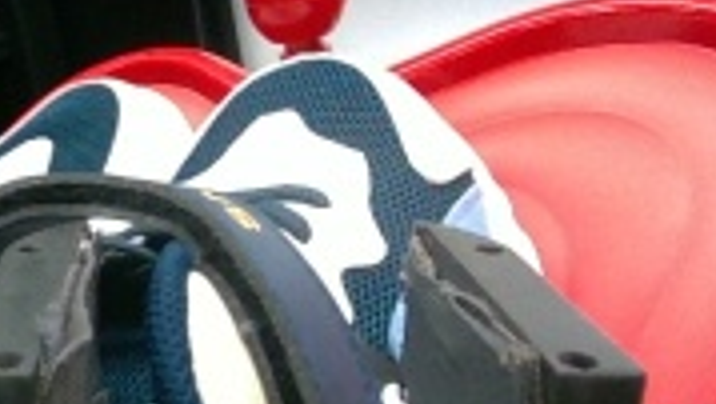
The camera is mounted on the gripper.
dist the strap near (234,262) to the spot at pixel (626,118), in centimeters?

Estimated: 14.7 centimeters.

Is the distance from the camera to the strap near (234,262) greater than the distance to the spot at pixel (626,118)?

no

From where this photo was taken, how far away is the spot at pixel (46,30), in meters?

That's 1.392 meters.

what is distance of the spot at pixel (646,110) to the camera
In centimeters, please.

It's 23.2 centimeters away.

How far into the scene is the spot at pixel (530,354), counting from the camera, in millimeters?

80 millimeters.

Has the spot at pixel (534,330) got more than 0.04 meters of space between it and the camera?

yes

